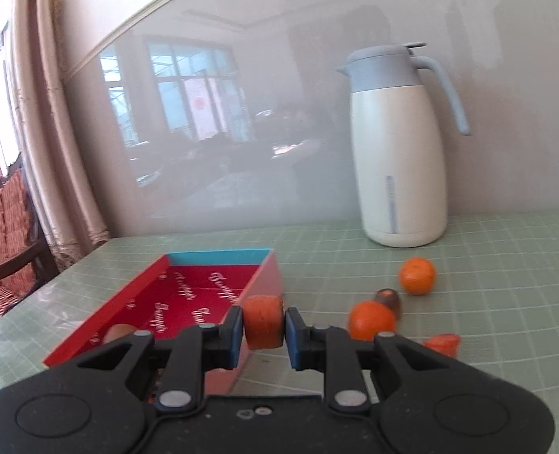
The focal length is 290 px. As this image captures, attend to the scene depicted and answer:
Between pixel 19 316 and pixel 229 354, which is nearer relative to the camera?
pixel 229 354

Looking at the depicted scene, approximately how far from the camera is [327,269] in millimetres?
384

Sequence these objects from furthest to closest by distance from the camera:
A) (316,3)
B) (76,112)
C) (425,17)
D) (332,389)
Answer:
(76,112) → (316,3) → (425,17) → (332,389)

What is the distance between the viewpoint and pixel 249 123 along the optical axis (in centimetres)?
53.8

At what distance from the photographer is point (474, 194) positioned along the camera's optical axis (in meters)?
0.421

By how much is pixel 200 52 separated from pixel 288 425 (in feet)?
2.052

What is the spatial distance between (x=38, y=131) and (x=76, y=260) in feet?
1.338

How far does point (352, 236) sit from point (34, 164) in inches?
33.62

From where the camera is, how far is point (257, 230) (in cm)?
56.4

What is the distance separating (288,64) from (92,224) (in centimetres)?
68.6

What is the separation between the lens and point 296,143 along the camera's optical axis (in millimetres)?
519

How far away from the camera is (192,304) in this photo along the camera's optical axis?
0.368 meters

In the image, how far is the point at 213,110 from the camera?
0.553m

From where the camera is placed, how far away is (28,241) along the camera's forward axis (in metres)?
0.768

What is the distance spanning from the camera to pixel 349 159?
1.623ft

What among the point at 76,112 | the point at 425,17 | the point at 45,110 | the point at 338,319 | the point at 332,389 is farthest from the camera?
the point at 76,112

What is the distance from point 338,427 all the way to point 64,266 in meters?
0.961

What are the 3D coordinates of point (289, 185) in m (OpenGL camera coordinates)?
(0.020, 0.078, -0.555)

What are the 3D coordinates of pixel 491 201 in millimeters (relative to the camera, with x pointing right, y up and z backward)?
(360, 48, -412)

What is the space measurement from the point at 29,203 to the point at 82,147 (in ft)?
0.999

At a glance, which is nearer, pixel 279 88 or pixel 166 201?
pixel 279 88

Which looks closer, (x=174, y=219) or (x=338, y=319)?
(x=338, y=319)

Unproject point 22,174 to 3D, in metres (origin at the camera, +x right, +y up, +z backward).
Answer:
(-0.900, 0.203, -0.748)
